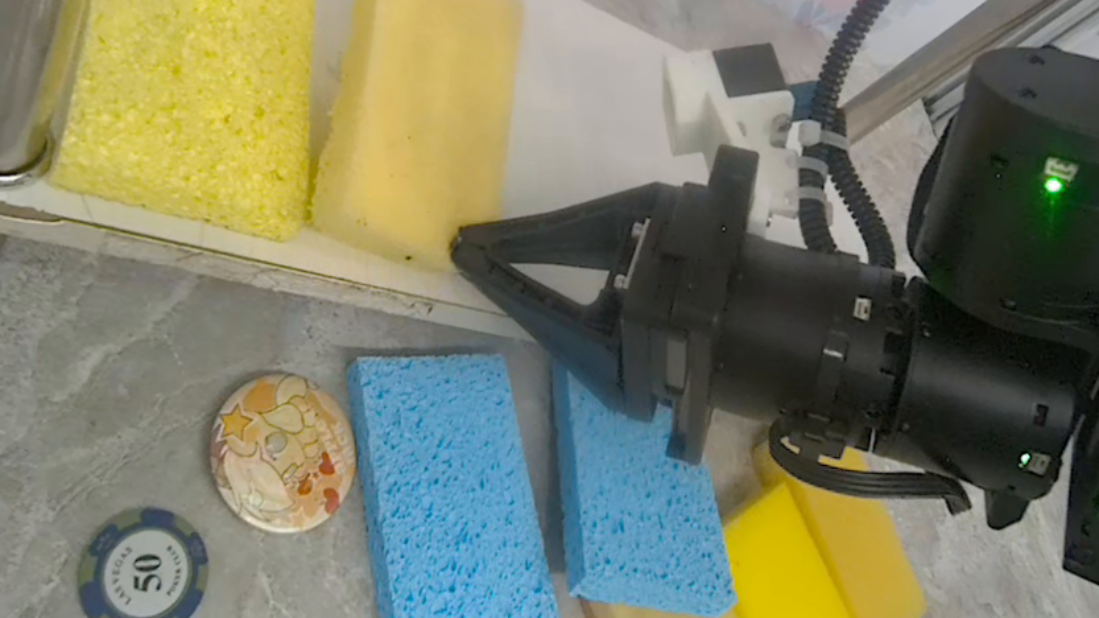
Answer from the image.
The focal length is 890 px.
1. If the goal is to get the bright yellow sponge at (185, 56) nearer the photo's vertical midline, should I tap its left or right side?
Left.
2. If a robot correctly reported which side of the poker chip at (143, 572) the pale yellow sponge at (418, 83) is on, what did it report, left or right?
Right.
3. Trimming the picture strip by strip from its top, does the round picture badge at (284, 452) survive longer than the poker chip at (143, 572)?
No.
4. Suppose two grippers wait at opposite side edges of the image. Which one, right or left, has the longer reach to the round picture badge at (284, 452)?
Right.
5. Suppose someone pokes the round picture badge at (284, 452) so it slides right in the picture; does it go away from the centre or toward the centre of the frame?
Toward the centre.
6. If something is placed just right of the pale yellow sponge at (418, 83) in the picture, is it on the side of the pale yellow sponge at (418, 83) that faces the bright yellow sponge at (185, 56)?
No.
